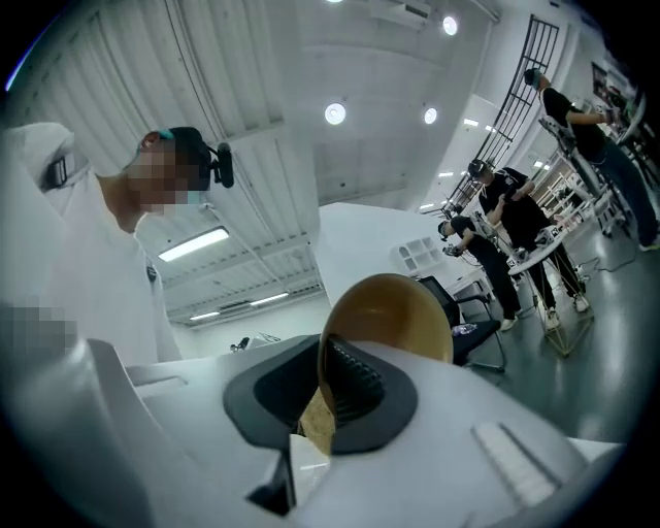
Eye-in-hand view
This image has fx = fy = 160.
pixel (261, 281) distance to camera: 4.205 metres
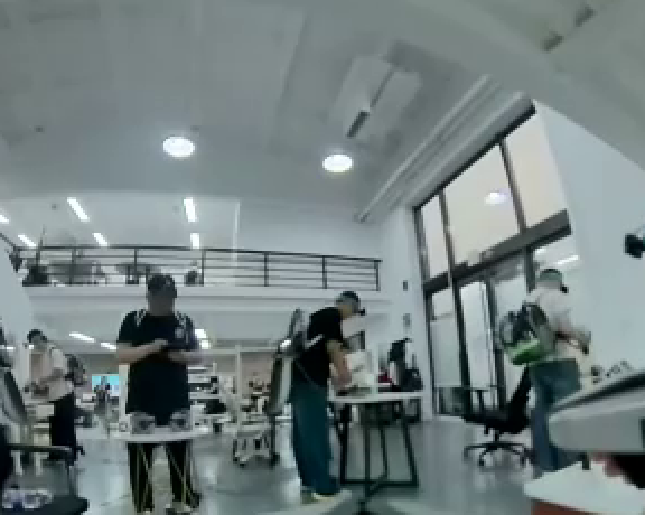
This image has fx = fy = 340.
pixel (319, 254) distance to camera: 8.194 metres
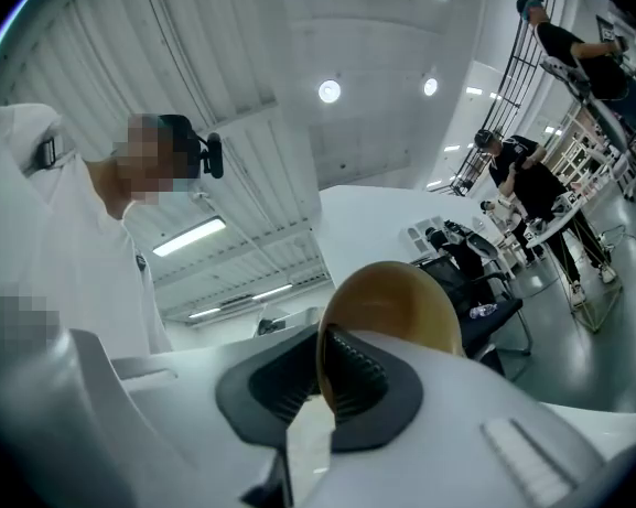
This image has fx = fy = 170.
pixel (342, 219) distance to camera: 3.258 metres
